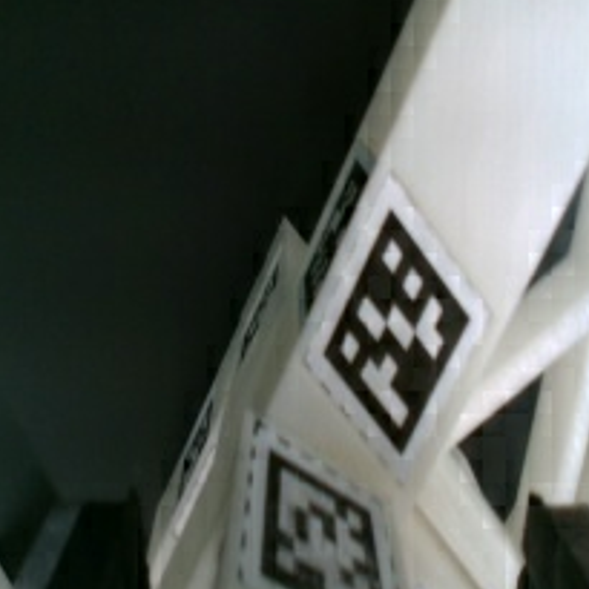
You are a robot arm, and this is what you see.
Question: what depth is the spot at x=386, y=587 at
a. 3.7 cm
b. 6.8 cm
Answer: b. 6.8 cm

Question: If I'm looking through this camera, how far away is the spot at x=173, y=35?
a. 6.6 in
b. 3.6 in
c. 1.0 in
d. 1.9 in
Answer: a. 6.6 in

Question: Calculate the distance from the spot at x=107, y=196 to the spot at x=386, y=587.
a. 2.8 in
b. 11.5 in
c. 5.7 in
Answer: c. 5.7 in

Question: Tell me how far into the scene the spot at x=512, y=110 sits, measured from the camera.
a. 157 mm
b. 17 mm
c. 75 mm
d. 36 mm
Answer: c. 75 mm

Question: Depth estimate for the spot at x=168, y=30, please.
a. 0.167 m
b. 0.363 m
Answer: a. 0.167 m

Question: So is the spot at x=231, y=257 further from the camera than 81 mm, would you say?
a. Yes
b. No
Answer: a. Yes

